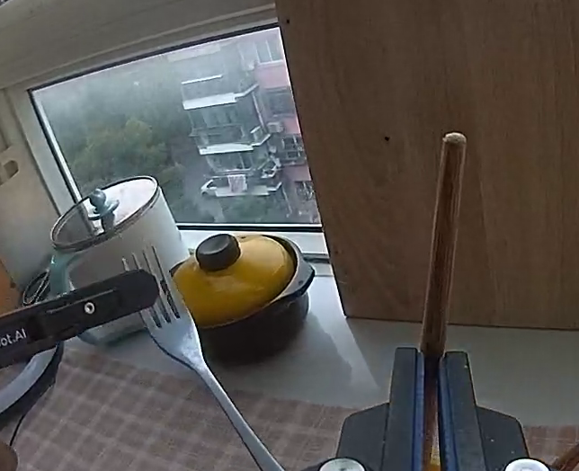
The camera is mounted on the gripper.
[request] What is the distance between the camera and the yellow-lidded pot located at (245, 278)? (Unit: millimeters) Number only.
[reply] 591
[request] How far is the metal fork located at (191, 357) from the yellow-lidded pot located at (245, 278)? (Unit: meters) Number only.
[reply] 0.330
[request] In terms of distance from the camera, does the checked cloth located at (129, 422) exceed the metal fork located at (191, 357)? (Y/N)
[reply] Y
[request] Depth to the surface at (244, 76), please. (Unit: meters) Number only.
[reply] 0.699
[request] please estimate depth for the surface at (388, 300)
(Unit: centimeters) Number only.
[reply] 59.4
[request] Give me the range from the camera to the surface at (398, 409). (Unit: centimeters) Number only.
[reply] 9.8
